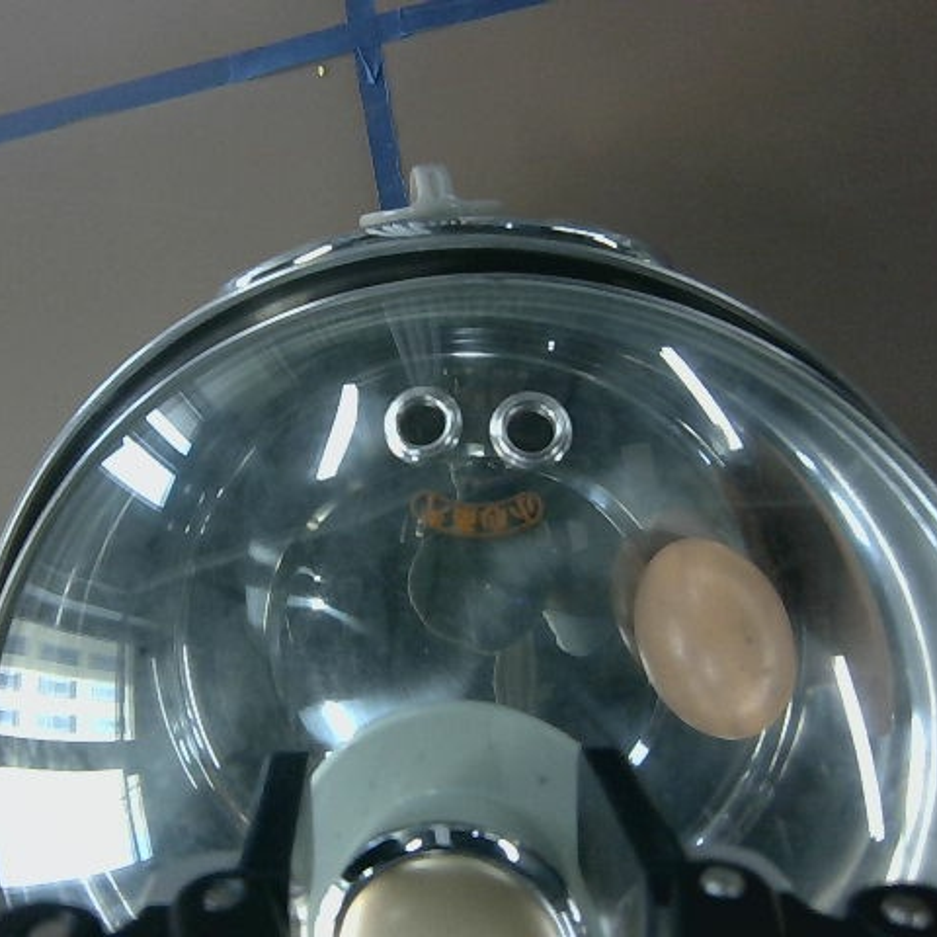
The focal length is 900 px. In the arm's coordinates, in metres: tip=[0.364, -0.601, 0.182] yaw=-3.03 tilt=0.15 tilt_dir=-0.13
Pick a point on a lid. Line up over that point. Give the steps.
Lid: at (740, 619)
Where the gripper would land: (441, 801)
Error right in the picture ≈ 0.075 m
Error up in the picture ≈ 0.011 m
Picture right, in the arm's axes = (cos(yaw), sin(yaw)) = (cos(-3.03), sin(-3.03)) = (-0.994, -0.111)
Picture up, in the arm's axes = (-sin(yaw), cos(yaw)) = (0.111, -0.994)
Move = error right · picture right + error up · picture up = 0.075 · (-0.994, -0.111) + 0.011 · (0.111, -0.994) = (-0.073, -0.019) m
New position = tip + move = (0.364, -0.601) + (-0.073, -0.019) = (0.291, -0.620) m
Distance to move = √((-0.073)² + (-0.019)²) = 0.075 m
Lined up to begin with (within 0.02 m)? 0.075 ≥ 0.02, so no
